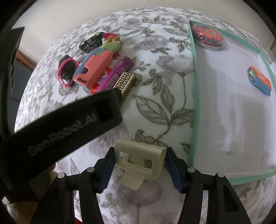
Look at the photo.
The teal-rimmed white tray at <224, 100> is how far from the camera?
A: 62 millimeters B: 214 millimeters C: 115 millimeters
Answer: C
How far off is the teal-rimmed white tray at <224, 100> from the cream plastic clip at <140, 161>?
A: 97 millimeters B: 143 millimeters
Answer: B
What is the depth value of the cream plastic clip at <140, 161>?
A: 44 millimeters B: 72 millimeters C: 119 millimeters D: 195 millimeters
Answer: C
How far away from the viewer does the floral blanket at <155, 107> sit?
A: 137 millimeters B: 75 millimeters
Answer: A
The spot at pixel <94, 163> to the floral blanket at <155, 107>, how far?
A: 118 millimeters B: 560 millimeters C: 257 millimeters D: 1221 millimeters
Answer: A
